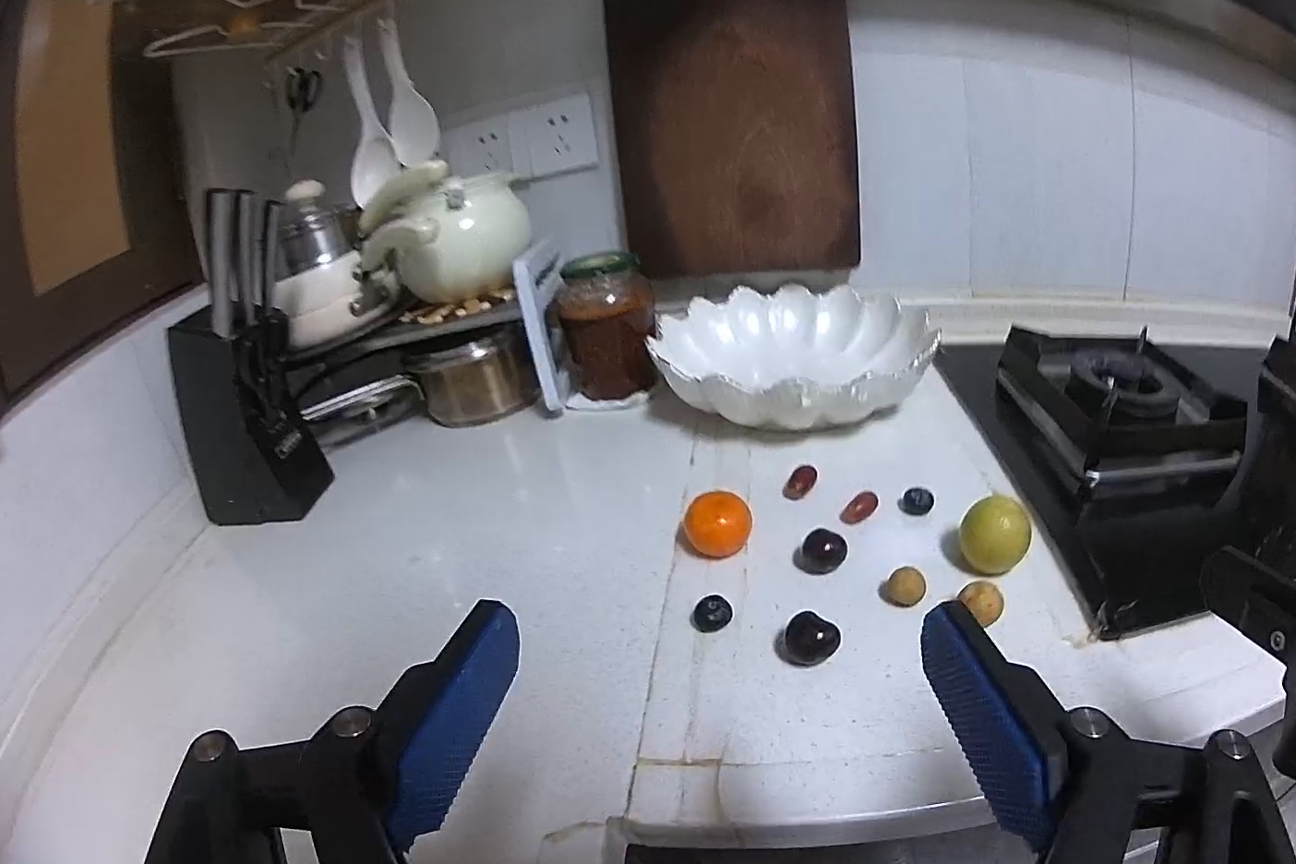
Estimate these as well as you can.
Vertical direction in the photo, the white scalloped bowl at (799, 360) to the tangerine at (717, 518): down.
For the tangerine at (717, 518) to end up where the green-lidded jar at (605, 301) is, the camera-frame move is 11.2 cm left, 19.1 cm up and 18.1 cm forward.
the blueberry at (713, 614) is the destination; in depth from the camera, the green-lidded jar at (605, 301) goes closer
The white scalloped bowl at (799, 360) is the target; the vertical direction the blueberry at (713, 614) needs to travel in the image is up.
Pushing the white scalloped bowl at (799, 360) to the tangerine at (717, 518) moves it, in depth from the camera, closer
